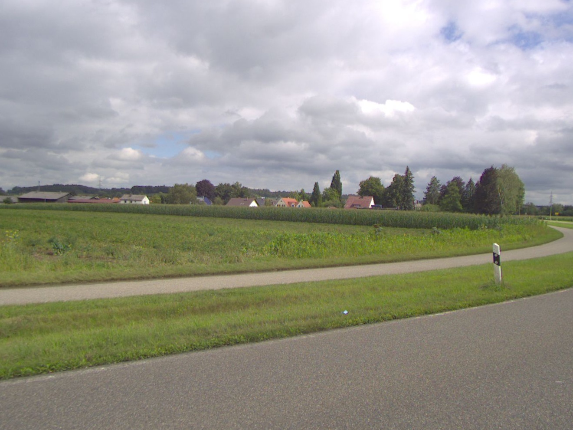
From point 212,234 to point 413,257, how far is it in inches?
610

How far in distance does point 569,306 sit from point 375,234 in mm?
14740

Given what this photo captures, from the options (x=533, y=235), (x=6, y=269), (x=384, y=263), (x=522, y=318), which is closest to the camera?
(x=522, y=318)

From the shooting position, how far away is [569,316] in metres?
7.30

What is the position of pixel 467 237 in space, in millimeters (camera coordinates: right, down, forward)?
(10122, 1242, 25130)

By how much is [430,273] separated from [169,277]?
7.12 metres

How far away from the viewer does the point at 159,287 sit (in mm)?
9113

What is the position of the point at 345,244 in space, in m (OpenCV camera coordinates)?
(2.39, 1.19, 18.08)

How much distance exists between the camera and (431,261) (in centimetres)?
1609

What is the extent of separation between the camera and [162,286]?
9.16 m

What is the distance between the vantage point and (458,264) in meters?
14.4

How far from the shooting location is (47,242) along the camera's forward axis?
20.3m

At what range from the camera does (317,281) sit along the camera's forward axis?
403 inches

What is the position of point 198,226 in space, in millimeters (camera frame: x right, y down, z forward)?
(-7927, 981, 37856)

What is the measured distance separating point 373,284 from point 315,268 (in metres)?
2.99

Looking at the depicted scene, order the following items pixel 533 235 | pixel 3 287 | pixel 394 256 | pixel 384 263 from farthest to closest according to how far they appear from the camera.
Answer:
pixel 533 235, pixel 394 256, pixel 384 263, pixel 3 287

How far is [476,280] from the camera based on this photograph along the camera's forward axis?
1090 cm

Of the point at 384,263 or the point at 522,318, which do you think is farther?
the point at 384,263

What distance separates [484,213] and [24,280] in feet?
218

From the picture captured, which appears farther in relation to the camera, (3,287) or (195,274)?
(195,274)

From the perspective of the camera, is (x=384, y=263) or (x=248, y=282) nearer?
(x=248, y=282)

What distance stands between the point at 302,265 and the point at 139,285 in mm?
6187

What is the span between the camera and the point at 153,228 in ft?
103
